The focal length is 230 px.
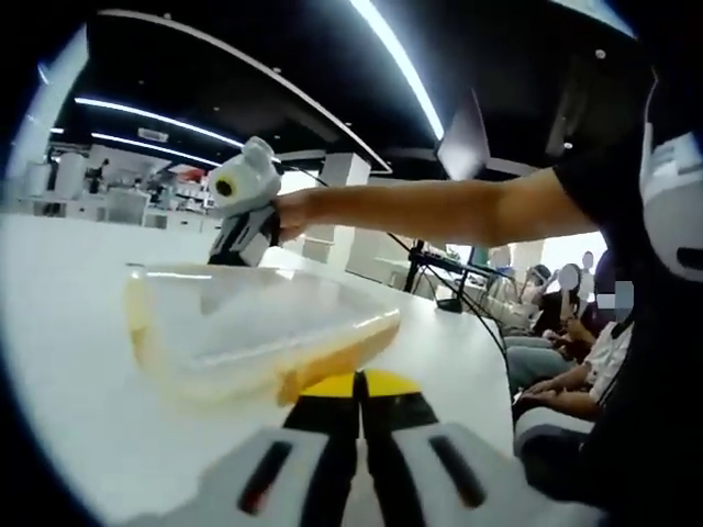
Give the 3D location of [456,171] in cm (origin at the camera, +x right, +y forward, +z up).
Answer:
(42.0, 84.4, 37.9)

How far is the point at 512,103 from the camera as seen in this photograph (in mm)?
1783

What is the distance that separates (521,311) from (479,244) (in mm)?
2370

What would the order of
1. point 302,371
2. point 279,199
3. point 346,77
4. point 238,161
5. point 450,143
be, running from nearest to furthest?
point 302,371 → point 238,161 → point 279,199 → point 450,143 → point 346,77

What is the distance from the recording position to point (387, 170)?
206.35 inches

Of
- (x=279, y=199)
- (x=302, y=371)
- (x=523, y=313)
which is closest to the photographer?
(x=302, y=371)

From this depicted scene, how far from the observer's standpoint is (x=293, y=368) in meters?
0.086

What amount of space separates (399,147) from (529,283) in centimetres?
335.4

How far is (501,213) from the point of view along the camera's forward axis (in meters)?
0.247

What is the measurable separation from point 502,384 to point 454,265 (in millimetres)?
586

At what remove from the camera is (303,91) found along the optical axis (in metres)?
2.544

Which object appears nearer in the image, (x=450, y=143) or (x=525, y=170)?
(x=450, y=143)

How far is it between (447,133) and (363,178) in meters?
4.576

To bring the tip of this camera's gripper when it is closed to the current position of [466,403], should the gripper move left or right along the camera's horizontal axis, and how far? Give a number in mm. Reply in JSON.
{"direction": "right", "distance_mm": 119}

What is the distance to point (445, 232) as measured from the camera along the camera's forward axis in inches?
11.07

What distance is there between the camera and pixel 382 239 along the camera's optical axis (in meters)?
5.208

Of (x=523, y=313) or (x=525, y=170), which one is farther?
(x=525, y=170)

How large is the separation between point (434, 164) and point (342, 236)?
99.01 inches

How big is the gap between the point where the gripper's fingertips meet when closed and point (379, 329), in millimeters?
23

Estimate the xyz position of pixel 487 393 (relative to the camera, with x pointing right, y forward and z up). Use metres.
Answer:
(0.157, 0.210, -0.156)

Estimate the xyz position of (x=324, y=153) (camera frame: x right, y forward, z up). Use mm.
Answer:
(-715, 4932, 2554)

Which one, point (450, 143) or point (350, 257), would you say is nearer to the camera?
point (450, 143)

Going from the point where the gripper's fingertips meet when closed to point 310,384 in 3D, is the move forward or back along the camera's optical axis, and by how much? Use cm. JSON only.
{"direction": "back", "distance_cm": 3.5}

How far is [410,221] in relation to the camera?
0.286 m

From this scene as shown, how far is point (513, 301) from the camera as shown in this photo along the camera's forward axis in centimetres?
208.5

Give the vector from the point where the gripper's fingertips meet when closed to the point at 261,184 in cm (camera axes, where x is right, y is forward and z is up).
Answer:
(-9.9, 10.3, 13.5)

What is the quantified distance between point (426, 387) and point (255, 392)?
0.204 meters
